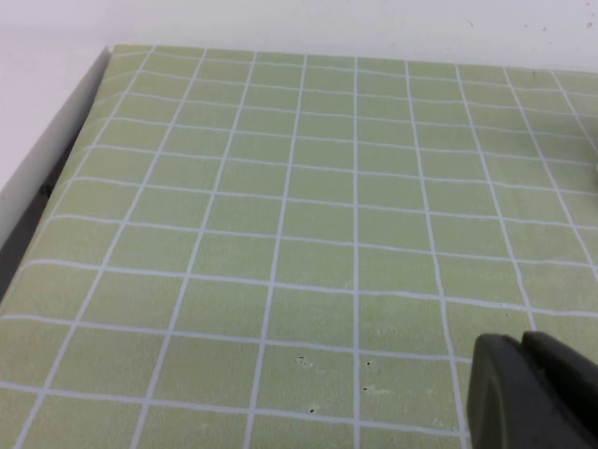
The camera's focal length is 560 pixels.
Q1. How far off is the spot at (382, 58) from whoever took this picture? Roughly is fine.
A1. 21 in

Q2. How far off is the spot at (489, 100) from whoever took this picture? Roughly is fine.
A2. 19 in

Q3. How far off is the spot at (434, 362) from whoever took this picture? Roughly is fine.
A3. 11 in

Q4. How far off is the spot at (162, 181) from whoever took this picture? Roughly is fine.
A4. 15 in

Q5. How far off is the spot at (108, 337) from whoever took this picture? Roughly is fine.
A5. 11 in

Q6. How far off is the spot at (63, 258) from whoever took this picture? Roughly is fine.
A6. 13 in

